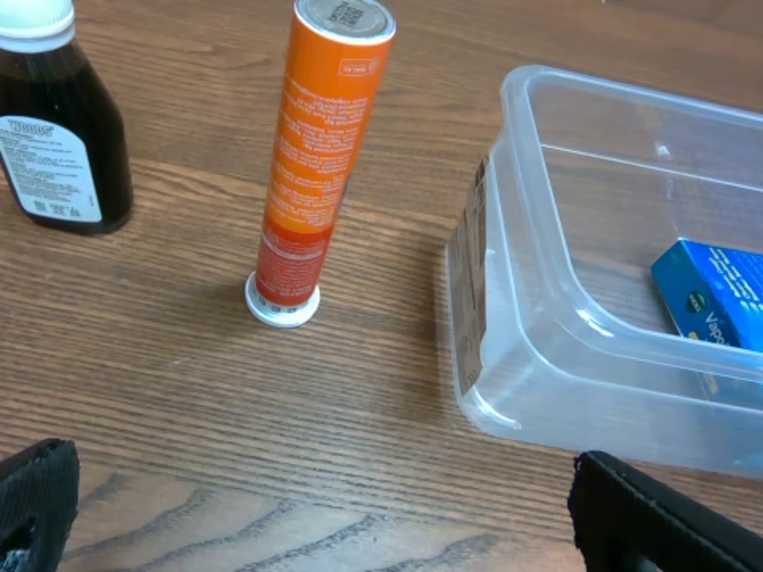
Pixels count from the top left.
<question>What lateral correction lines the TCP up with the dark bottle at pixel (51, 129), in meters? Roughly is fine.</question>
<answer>Left: 0.10 meters</answer>
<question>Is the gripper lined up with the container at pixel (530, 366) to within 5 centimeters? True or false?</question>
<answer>False</answer>
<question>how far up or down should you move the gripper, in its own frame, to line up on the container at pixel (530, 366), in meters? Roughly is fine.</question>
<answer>Down: 0.03 meters</answer>
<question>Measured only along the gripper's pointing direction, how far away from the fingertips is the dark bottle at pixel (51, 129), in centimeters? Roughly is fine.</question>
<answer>13 centimeters</answer>
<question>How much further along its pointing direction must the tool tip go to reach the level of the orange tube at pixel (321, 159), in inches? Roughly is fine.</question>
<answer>3 inches</answer>
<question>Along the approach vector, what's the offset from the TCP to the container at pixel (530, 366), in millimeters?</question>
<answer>72 millimeters</answer>
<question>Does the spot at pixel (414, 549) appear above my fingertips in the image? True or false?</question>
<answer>False</answer>
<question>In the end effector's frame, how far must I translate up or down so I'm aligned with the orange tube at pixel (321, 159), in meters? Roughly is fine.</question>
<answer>Up: 0.04 meters</answer>
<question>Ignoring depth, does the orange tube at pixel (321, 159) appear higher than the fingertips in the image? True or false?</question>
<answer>True</answer>
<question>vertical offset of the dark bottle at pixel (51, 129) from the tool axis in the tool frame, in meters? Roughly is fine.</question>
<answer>Up: 0.04 meters</answer>
